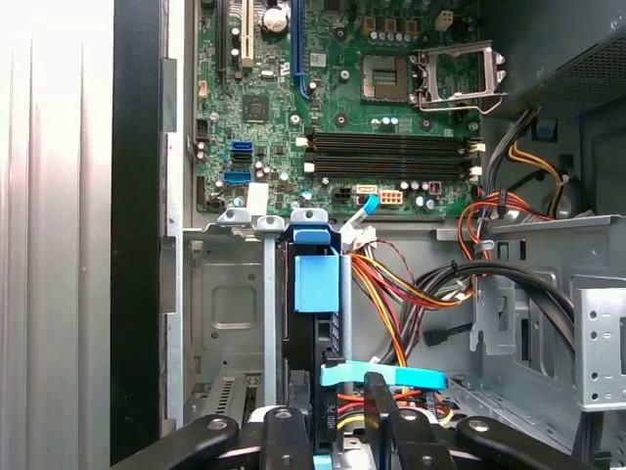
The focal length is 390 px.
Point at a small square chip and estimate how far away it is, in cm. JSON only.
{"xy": [255, 112], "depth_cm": 31.8}
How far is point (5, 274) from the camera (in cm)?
31.0
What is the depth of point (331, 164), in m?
0.32
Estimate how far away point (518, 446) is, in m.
0.10
